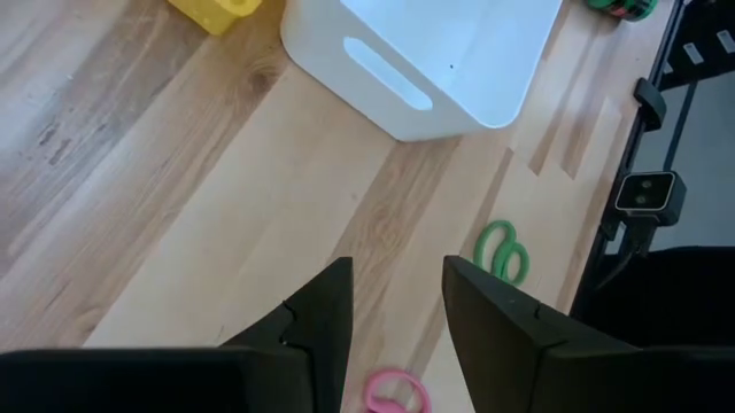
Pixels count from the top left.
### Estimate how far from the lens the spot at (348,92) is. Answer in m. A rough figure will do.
0.23 m

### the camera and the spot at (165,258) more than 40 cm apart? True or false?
false

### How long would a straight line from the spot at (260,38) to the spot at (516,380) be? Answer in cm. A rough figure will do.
23 cm

